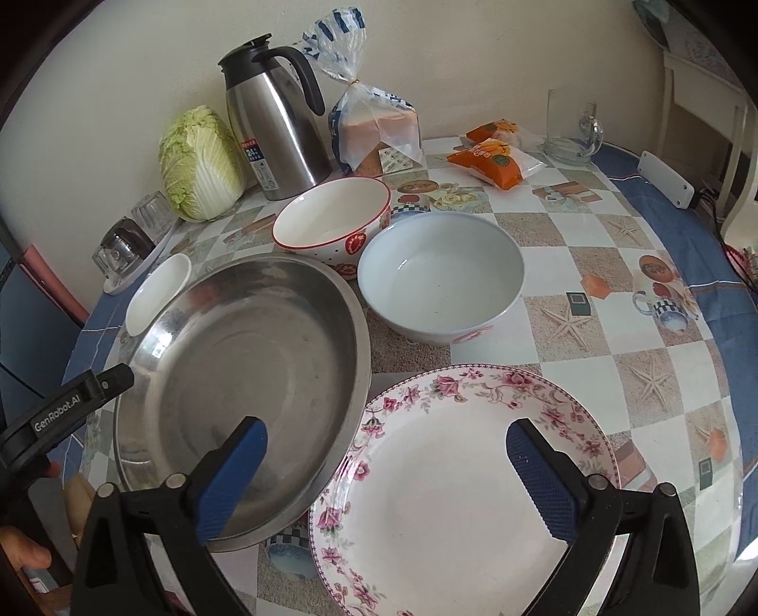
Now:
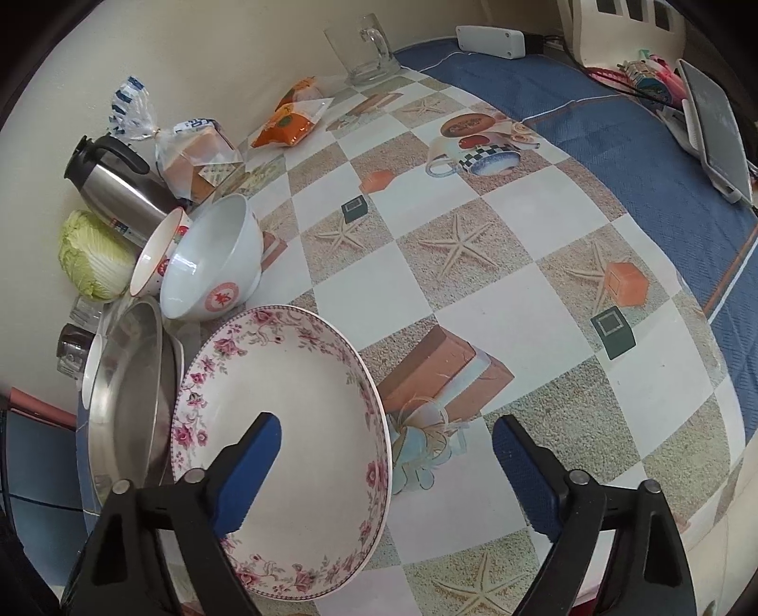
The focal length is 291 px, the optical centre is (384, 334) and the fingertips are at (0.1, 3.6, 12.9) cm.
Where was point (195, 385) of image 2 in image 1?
[382, 410]
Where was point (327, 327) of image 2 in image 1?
[592, 422]
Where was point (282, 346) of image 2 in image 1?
[514, 412]
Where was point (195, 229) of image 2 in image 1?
[416, 225]
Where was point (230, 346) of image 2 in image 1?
[451, 388]
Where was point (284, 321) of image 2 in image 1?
[537, 395]
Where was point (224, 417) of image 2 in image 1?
[395, 456]
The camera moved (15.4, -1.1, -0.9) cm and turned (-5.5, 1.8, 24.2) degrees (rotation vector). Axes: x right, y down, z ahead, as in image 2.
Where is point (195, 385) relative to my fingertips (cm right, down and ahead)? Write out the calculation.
In image 1: (382, 410)
Lens distortion: too large to triangulate
Estimated depth ≈ 18.7 cm
Right of the camera ≈ -14.5 cm
Down from the camera ≈ 3.9 cm
From the fingertips = (right, down, depth) - fingertips = (-14.5, 3.9, 18.7) - (0.1, 3.6, 12.9) = (-14.6, 0.3, 5.8) cm
Between the fingers? no
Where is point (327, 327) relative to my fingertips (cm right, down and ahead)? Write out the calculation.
In image 1: (592, 422)
Lens distortion: too large to triangulate
Estimated depth ≈ 14.6 cm
Right of the camera = (x - centre x) * depth / focal length = (327 - 384) * 14.6 / 291 = -2.9 cm
Down from the camera = (y - centre y) * depth / focal length = (327 - 334) * 14.6 / 291 = -0.4 cm
From the fingertips = (right, down, depth) - fingertips = (-2.9, -0.4, 14.6) - (0.1, 3.6, 12.9) = (-3.0, -4.0, 1.7) cm
Between the fingers? no
